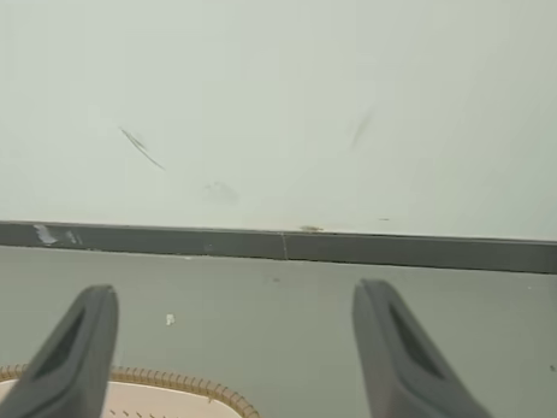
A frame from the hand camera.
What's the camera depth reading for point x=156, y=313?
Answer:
27.0 in
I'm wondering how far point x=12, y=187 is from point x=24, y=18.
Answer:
9.8 in
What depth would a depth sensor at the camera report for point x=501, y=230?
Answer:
25.2 in
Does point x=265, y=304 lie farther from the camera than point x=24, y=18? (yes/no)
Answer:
yes
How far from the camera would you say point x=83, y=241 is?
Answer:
30.9 in
